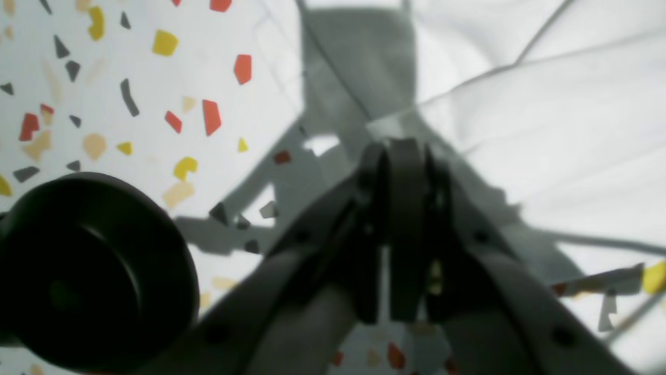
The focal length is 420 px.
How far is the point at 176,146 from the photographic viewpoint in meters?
0.194

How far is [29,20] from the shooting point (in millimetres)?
214

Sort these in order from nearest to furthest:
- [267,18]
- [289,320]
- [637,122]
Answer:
1. [289,320]
2. [637,122]
3. [267,18]

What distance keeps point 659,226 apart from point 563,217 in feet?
0.094

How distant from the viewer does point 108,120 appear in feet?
0.682

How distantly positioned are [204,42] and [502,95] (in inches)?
4.57

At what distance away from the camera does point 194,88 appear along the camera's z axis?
0.183 metres

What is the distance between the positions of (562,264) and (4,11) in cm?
26.6

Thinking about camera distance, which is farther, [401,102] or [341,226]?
[401,102]

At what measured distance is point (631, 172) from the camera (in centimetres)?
11.6

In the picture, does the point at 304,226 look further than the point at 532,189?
No

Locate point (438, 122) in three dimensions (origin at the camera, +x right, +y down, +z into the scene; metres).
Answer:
(0.036, -0.022, 0.141)

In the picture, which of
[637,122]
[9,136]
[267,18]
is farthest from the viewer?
[9,136]

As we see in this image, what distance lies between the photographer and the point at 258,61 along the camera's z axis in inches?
6.56

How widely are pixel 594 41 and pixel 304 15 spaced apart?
0.096 metres

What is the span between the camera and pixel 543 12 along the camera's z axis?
0.390 feet

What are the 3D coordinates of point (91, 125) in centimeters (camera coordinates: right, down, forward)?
(-10.9, -2.8, 21.3)

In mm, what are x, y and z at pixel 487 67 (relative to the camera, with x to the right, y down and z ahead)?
(50, -39, 130)

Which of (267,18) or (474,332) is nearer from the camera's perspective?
(474,332)

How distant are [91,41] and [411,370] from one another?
0.196 m

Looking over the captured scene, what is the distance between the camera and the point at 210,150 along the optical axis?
0.186 m

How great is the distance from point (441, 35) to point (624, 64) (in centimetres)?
5.6

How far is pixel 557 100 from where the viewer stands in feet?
0.401
